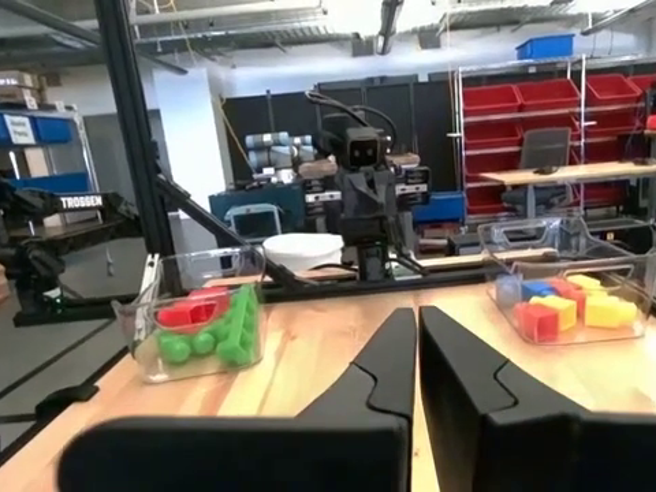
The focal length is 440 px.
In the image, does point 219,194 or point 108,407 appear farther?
point 219,194

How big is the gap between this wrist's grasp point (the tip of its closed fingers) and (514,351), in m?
0.46

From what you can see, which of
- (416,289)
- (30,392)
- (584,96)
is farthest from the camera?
(584,96)

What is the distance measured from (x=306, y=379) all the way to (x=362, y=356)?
457 mm

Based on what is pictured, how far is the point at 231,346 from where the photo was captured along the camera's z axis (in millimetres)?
550

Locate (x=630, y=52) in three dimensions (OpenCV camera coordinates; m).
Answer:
(3.293, -2.109, 4.451)

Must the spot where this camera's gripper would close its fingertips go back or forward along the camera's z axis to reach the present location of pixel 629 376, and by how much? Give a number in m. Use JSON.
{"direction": "forward", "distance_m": 0.316}

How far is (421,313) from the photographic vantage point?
0.10 meters

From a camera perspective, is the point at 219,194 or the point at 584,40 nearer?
the point at 219,194

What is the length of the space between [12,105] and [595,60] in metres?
5.40

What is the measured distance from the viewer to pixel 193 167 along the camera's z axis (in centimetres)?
524.8

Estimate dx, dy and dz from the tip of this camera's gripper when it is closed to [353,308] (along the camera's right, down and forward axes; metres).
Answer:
(0.021, 0.082, 0.609)

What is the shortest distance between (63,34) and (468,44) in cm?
400.3

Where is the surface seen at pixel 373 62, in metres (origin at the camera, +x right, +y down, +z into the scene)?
(0.522, -2.051, 4.894)

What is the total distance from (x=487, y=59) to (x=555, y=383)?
501.8 cm

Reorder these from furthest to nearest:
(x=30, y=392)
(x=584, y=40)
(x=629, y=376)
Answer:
(x=584, y=40) → (x=30, y=392) → (x=629, y=376)

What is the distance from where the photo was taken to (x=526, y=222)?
0.71 m

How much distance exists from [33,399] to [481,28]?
5067 mm

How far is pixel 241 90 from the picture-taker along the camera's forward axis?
17.032ft

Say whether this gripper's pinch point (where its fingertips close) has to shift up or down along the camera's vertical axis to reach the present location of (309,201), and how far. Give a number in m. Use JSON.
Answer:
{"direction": "up", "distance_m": 0.079}

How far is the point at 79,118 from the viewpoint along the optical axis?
4.21 meters

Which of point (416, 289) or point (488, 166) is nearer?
point (416, 289)

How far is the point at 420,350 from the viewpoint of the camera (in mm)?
89

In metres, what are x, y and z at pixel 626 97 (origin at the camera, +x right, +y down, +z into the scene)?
(2.995, -1.491, 4.112)

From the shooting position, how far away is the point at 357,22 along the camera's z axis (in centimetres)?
440.8

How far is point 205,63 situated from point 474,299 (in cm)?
521.6

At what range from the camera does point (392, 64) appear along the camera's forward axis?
4.86 meters
